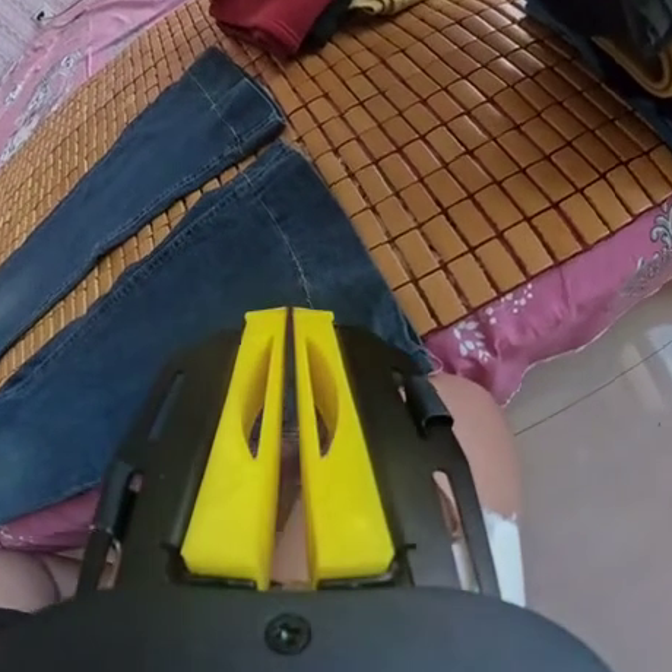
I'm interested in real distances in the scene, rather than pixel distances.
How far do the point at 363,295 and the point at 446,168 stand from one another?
0.420 feet

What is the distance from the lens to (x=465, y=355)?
0.972 ft

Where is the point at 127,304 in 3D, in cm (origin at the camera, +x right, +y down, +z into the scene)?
(-20.7, -3.0, 37.3)

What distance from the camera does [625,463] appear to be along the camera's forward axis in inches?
24.80

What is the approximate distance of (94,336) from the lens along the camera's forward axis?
1.256 feet

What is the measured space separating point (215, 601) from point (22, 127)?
121.1cm

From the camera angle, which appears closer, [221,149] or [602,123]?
[602,123]

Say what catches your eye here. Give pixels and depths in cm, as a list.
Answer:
- jeans (143, 282): 37.2 cm
- bamboo mat (447, 138): 31.6 cm

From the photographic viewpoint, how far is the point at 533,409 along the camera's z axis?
27.99 inches

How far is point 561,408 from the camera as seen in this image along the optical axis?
693 millimetres

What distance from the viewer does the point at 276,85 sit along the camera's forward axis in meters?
0.41

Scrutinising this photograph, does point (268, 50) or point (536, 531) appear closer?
point (268, 50)

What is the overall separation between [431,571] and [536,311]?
26.8 cm

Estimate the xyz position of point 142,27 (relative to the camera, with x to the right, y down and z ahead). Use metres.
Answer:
(-0.403, -0.665, 0.660)

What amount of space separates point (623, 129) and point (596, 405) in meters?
0.56

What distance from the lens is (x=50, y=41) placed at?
0.99 m

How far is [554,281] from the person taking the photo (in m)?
0.27
